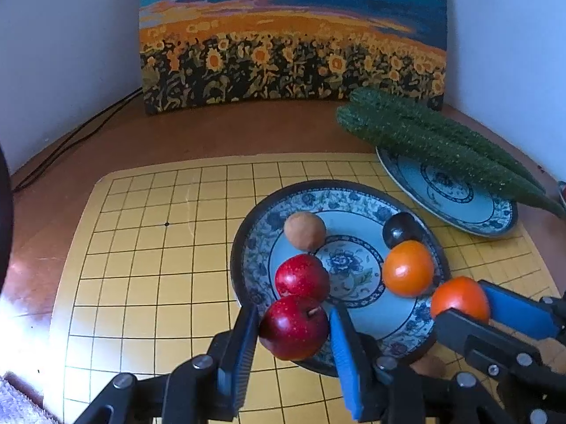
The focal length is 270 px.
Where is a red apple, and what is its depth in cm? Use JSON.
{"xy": [293, 329], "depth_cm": 11.0}
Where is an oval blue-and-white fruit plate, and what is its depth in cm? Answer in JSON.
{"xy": [355, 212], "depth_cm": 20.6}
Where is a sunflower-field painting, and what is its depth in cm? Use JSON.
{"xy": [262, 20], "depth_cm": 26.7}
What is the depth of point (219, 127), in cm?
28.8
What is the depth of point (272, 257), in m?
0.175
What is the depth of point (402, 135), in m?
0.215
